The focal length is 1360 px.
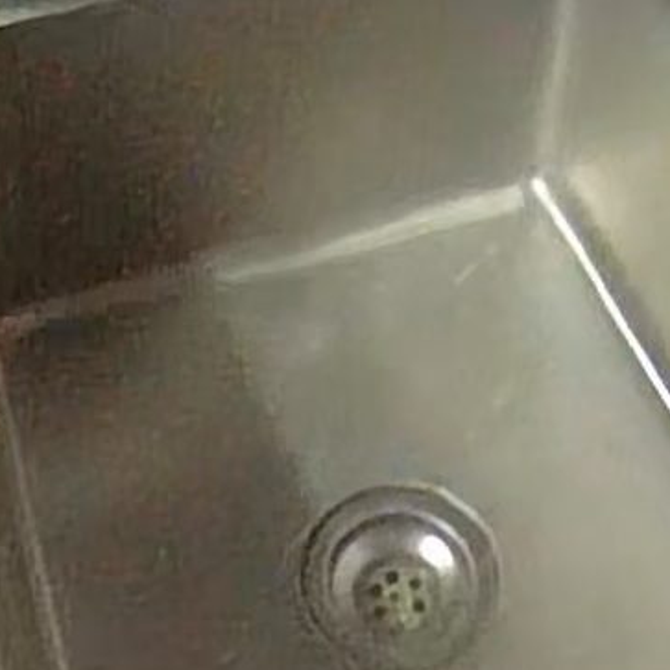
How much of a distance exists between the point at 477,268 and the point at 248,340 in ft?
0.523

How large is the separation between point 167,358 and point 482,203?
239 millimetres

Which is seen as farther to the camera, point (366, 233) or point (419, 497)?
point (366, 233)

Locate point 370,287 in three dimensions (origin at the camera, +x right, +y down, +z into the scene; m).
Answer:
(0.023, -0.032, 0.914)

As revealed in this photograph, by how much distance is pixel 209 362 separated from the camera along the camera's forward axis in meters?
0.909

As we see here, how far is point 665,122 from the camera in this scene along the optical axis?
3.239 feet

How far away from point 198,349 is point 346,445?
4.56 inches

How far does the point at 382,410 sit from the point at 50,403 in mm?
219

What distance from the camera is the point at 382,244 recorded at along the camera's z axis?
0.932 metres

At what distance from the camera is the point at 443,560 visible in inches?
32.24

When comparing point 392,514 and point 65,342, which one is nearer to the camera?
point 392,514

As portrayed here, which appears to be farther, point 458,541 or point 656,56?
point 656,56

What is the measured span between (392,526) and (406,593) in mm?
39

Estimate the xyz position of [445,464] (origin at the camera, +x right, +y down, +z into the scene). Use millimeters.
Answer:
(70, 82, 885)

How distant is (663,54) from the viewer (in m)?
0.977

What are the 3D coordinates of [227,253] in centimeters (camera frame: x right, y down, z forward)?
(-7.2, -5.5, 92.3)

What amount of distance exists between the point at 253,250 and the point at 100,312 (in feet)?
0.366

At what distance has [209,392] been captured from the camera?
2.983 feet

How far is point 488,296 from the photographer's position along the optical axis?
0.898m

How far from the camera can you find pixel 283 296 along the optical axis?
91.5 centimetres

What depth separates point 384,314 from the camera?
90.4 cm
